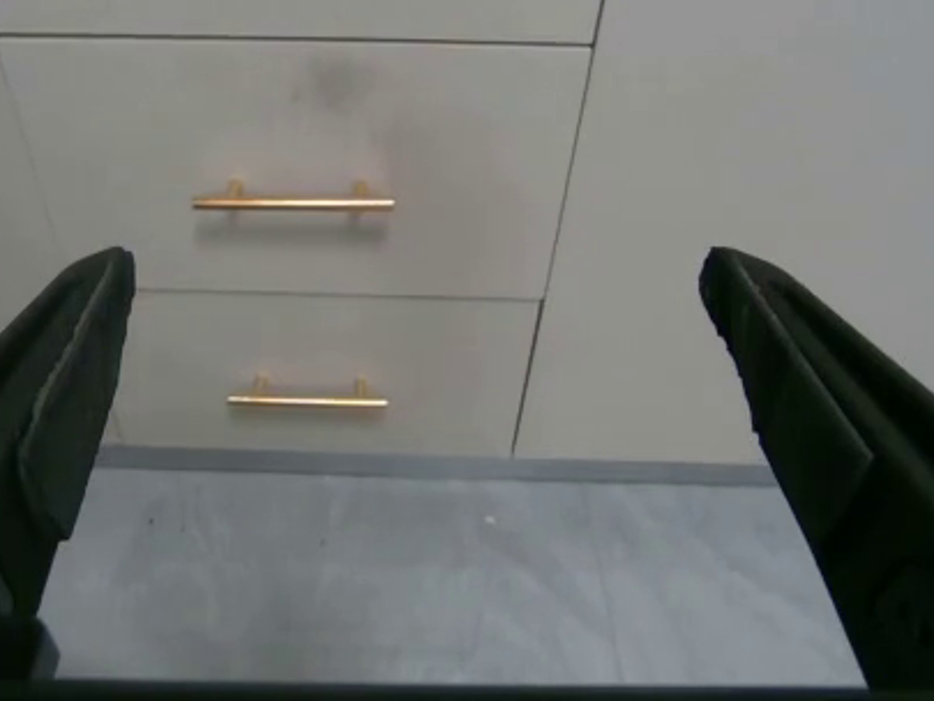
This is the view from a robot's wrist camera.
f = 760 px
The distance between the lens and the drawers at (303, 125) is 540mm.
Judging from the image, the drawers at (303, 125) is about 387mm long.
